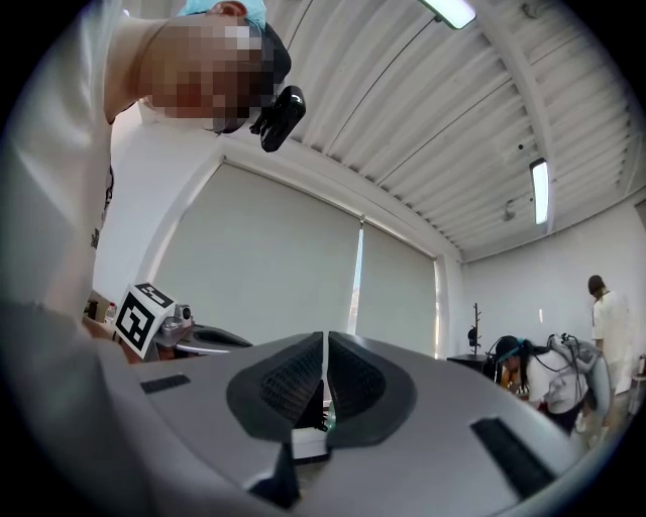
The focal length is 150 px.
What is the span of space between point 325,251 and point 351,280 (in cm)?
42.7

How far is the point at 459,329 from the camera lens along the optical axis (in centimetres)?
219.5

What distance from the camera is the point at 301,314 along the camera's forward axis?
1323 mm

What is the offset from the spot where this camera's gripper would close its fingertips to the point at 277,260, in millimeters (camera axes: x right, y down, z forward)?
(-425, -27, 1266)

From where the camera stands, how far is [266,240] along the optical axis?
1.381 metres

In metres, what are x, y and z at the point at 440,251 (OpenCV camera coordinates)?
(2.209, -0.099, 2.496)

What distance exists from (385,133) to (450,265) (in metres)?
2.733

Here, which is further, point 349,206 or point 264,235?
point 349,206

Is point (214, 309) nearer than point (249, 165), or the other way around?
point (214, 309)

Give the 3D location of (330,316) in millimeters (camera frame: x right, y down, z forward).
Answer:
(64, 580, 1436)

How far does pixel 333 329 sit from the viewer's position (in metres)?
1.409

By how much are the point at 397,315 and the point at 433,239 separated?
1562 mm

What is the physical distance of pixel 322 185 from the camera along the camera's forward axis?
1683 mm

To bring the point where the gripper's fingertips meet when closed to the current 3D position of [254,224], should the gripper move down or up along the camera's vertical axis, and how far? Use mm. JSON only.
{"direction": "up", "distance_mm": 363}

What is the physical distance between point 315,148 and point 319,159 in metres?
0.137

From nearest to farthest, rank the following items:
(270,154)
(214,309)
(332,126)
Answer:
1. (214,309)
2. (332,126)
3. (270,154)

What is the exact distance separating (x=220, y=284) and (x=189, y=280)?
0.267 metres

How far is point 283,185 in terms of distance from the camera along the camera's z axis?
5.362 ft

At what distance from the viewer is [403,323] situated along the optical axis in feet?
5.979

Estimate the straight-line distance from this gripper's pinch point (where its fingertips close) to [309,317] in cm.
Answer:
134.3

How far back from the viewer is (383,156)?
146.2 cm

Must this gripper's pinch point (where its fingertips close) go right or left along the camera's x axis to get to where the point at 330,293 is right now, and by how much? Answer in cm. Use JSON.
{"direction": "right", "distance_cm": 7.2}

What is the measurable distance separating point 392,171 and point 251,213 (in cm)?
166.0

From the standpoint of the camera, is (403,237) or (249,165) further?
(403,237)

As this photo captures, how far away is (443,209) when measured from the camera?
193.3 cm

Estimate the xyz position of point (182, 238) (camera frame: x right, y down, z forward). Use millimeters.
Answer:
(-1218, -158, 1032)

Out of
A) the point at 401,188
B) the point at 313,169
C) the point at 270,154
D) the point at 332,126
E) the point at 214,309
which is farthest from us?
the point at 401,188
